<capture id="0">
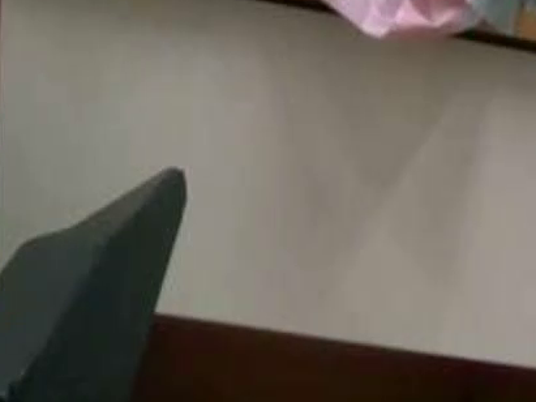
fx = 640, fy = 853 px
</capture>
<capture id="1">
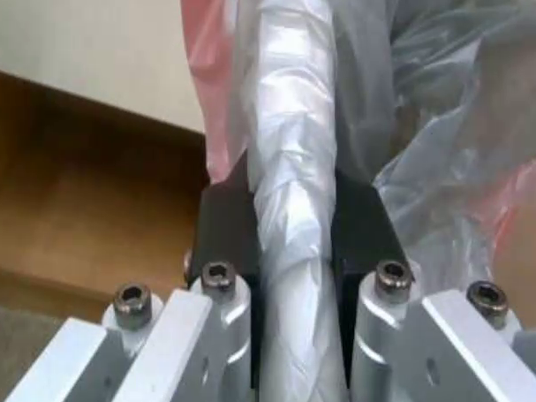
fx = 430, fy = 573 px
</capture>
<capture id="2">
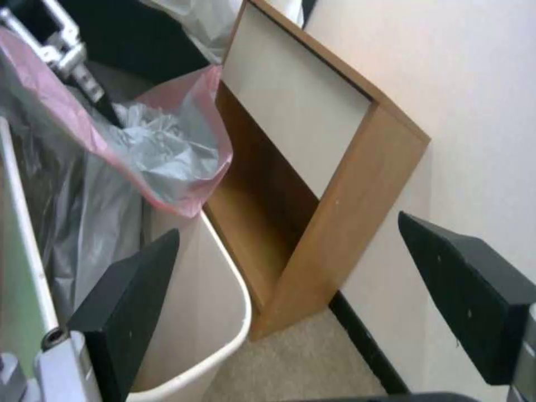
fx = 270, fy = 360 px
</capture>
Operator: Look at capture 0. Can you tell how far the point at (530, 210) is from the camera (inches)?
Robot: 14.0
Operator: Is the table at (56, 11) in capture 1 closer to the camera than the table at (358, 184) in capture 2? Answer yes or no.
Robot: Yes
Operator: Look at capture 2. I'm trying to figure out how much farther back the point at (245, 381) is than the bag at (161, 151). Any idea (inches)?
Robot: 9.4
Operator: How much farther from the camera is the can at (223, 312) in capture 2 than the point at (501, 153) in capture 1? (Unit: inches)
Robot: 3.9
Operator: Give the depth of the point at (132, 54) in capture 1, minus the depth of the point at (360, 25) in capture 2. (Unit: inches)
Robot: -14.6
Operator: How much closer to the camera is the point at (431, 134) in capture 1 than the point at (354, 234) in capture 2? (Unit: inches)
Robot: 19.4
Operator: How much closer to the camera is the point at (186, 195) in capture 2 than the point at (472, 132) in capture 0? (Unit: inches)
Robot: 2.8
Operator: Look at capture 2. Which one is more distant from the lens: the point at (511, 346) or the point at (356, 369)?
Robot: point at (356, 369)
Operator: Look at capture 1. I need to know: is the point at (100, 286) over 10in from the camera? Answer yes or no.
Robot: Yes
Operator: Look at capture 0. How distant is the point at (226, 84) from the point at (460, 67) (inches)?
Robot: 5.2
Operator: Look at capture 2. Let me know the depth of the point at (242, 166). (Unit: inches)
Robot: 34.3
